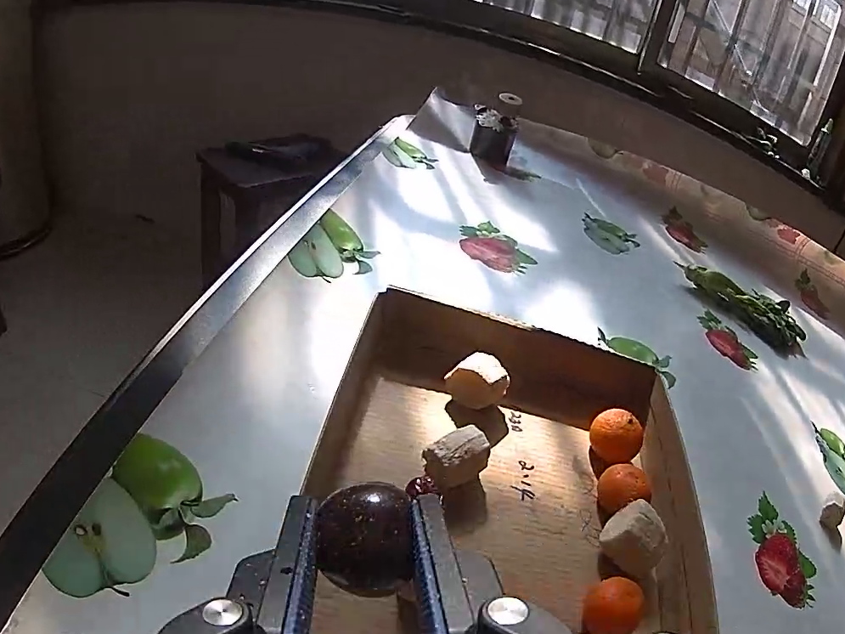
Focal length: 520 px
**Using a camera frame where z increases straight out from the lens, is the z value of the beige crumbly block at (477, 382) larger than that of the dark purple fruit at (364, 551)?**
Yes.

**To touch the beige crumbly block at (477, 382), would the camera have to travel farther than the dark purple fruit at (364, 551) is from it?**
Yes.

